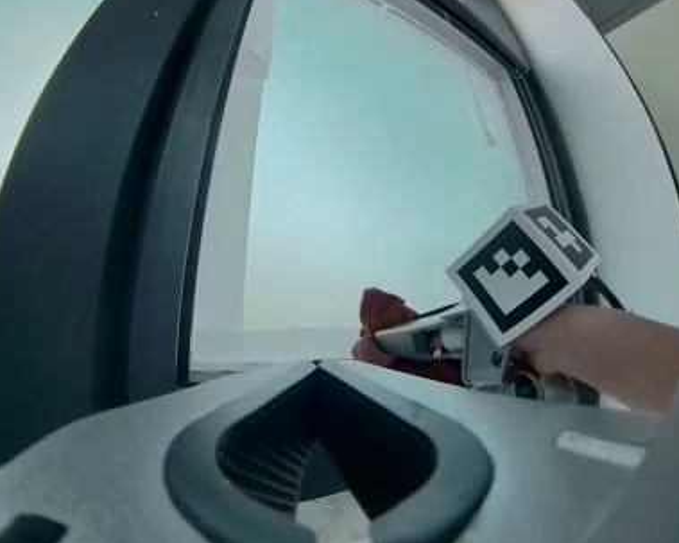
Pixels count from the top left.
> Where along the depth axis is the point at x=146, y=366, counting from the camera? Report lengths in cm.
13.9 cm
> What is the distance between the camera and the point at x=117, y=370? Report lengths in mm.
126 mm
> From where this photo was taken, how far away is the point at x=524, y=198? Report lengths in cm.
62.8 cm
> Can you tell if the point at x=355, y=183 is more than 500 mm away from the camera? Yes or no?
no
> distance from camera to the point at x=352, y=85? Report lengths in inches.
14.4 in
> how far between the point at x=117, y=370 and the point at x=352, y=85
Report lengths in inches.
17.8 in
